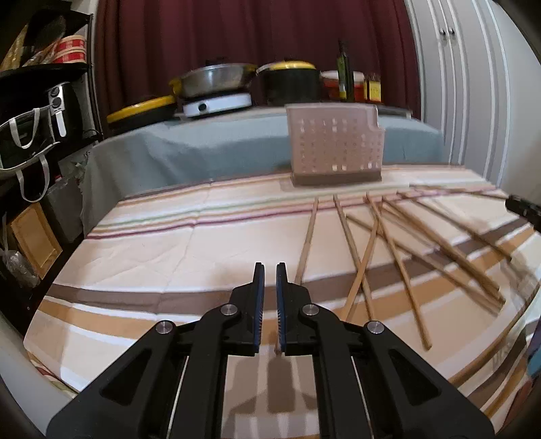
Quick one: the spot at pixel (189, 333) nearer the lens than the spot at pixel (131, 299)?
Yes.
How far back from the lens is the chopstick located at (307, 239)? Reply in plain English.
24.7 cm.
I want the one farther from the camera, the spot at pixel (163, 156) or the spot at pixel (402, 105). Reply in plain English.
The spot at pixel (402, 105), by depth.
